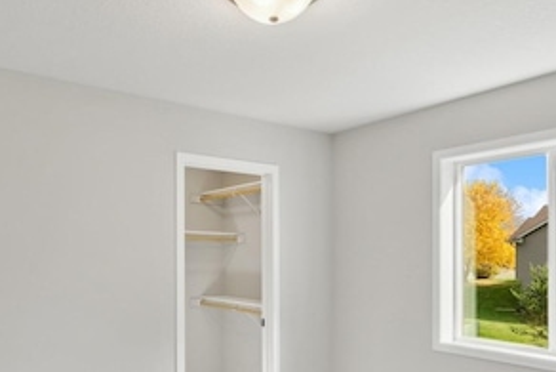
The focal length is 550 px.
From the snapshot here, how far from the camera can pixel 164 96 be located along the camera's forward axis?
3.51 metres

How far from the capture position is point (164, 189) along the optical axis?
352cm

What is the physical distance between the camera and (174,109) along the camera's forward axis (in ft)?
12.0

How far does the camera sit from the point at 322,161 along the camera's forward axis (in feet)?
14.7

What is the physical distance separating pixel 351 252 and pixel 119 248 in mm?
1842

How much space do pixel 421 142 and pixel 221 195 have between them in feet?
6.03

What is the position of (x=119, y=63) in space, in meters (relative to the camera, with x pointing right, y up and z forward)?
(-0.85, 0.63, 2.94)

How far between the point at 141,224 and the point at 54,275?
63cm

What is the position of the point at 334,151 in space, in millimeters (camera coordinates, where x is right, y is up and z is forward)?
(434, 251, 4542)

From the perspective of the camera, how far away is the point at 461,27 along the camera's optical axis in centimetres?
260

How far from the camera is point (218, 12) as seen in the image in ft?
7.85

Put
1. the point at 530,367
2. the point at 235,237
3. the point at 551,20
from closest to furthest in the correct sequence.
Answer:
the point at 551,20
the point at 530,367
the point at 235,237

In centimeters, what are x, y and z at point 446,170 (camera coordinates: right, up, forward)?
(109, 8, 376)

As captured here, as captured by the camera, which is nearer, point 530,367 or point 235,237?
point 530,367

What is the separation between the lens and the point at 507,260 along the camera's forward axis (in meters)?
3.53

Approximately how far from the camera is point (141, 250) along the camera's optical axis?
11.1 feet

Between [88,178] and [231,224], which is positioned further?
[231,224]

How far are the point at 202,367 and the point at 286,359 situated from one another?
1756 millimetres

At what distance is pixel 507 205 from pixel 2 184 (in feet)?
9.83

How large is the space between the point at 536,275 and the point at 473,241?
1.61 ft

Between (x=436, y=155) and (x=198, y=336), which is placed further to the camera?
(x=198, y=336)

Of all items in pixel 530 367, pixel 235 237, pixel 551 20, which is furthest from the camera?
pixel 235 237

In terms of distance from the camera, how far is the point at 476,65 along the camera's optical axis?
3070mm
